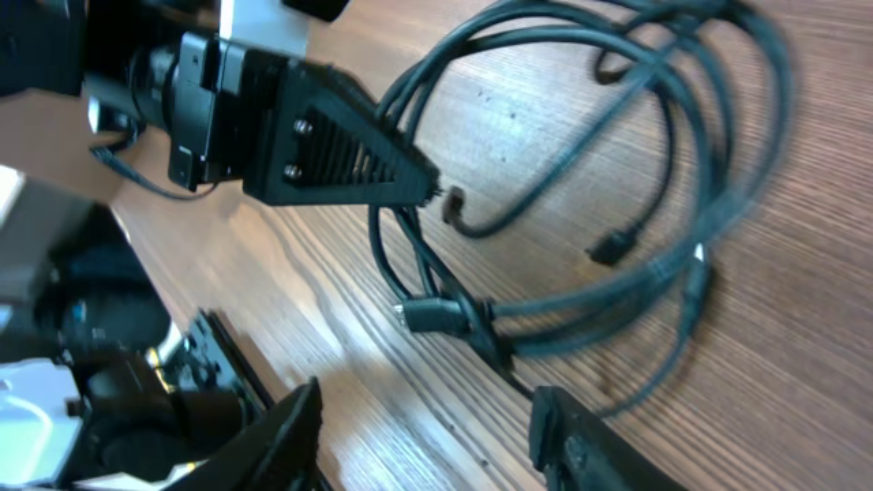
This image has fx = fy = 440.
Is the small plug @ column 617, row 244 sitting left or right of the fingertips?
Answer:
right
how much further does the gripper need to advance to be level with the small plug @ column 617, row 244
Measure in mm. Digits only.
Answer:
195
